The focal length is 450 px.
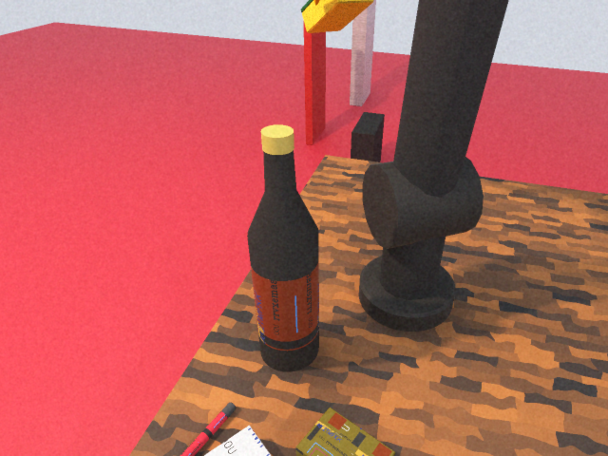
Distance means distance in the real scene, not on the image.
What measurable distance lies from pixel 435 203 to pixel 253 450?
12.82 inches

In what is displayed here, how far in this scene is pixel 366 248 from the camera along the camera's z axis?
0.759 m

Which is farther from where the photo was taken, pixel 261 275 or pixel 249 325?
pixel 249 325

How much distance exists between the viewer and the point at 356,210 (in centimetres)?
85.7

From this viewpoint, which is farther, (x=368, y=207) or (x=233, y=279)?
(x=233, y=279)

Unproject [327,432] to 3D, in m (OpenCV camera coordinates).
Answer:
(0.023, 0.197, 0.429)

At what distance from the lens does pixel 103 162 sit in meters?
2.442

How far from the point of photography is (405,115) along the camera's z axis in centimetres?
47.5

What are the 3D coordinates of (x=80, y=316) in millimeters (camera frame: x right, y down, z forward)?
(-726, 290, 1530)

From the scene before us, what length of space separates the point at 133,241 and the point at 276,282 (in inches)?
60.42

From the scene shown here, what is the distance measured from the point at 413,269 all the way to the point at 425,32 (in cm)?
28.9

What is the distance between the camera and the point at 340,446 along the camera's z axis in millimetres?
418

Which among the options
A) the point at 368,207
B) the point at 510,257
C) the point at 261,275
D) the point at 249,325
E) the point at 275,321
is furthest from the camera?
the point at 510,257

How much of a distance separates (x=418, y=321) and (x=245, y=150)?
6.874 ft

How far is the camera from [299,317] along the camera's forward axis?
508 millimetres

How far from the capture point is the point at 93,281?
167.1 cm

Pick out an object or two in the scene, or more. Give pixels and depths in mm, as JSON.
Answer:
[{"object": "bottle", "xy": [284, 260], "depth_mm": 457}]

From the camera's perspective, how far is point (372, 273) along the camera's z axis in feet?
2.142
